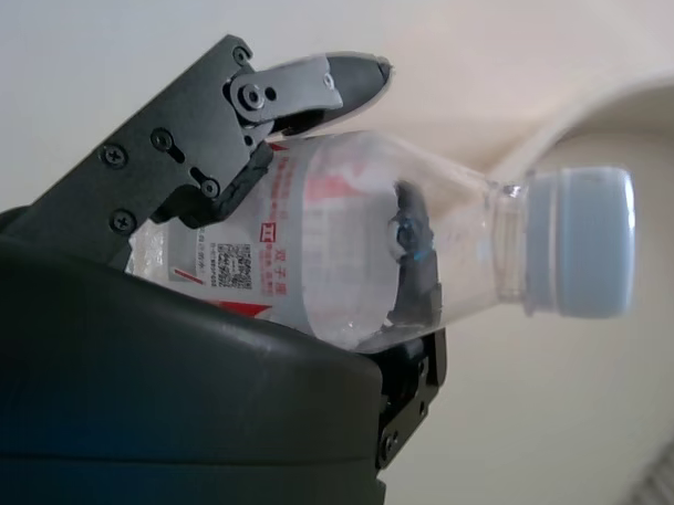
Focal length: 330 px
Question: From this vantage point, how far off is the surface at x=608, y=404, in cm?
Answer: About 27.8 cm.

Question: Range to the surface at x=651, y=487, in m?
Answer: About 0.284 m.

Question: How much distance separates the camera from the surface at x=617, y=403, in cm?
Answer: About 27.9 cm.

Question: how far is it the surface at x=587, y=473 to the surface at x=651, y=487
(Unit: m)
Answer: About 0.064 m.

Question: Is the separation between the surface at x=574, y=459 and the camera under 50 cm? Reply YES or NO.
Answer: YES.

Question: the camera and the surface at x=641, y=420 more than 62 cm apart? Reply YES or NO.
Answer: NO.

